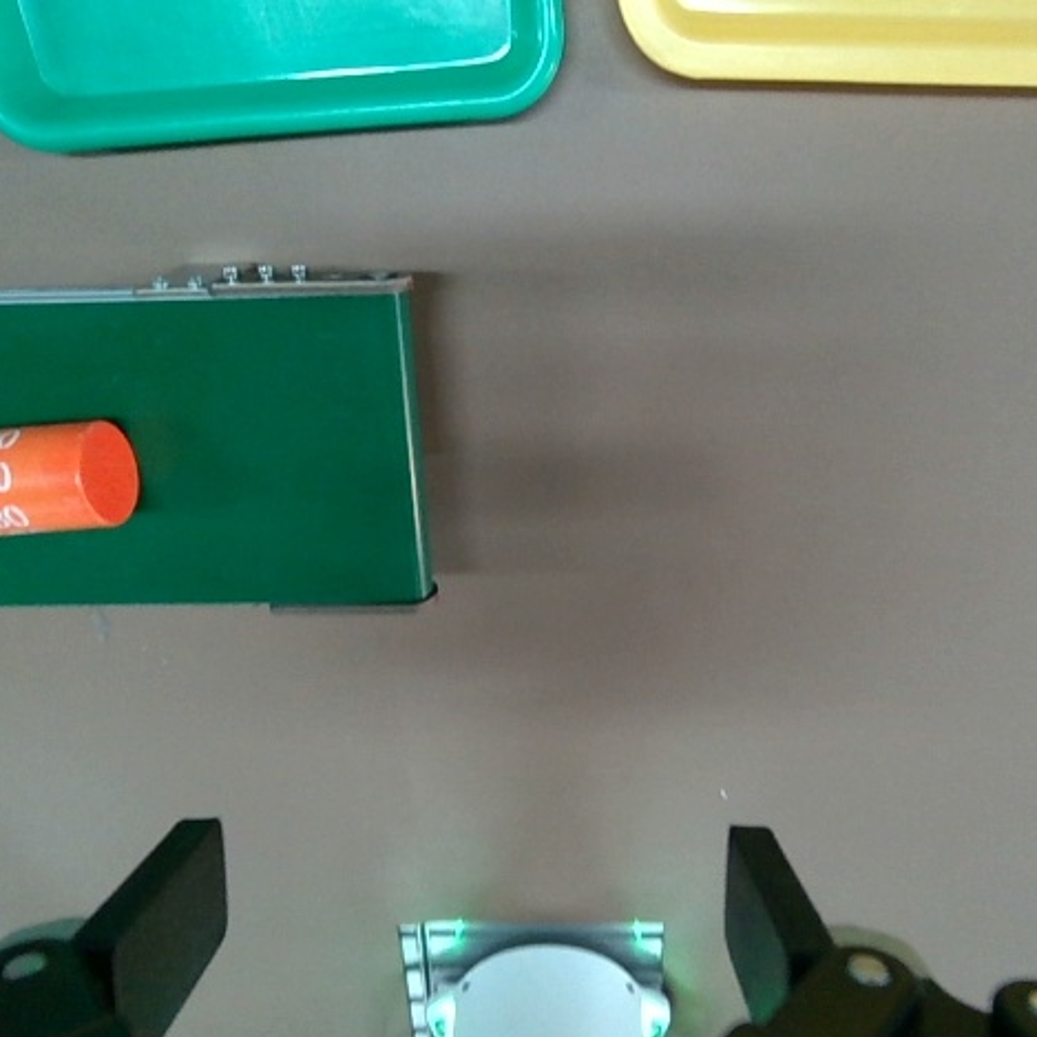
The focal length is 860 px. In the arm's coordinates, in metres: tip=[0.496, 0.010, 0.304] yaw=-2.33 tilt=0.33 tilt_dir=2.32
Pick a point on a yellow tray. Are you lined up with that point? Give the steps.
Yellow tray: pixel (934, 45)
Going straight down, the gripper lands at: (524, 392)
Error right in the image ≈ 0.170 m
Error up in the image ≈ 0.155 m
Image right, in the arm's axes = (cos(yaw), sin(yaw)) = (cos(-2.33), sin(-2.33)) = (-0.688, -0.725)
Image up, in the arm's axes = (-sin(yaw), cos(yaw)) = (0.725, -0.688)
Move = error right · image right + error up · image up = 0.170 · (-0.688, -0.725) + 0.155 · (0.725, -0.688) = (-0.005, -0.230) m
New position = tip + move = (0.496, 0.010) + (-0.005, -0.230) = (0.491, -0.220) m
Distance to move = √((-0.005)² + (-0.230)²) = 0.230 m
Lined up (within 0.02 m)? 0.230 ≥ 0.02, so no
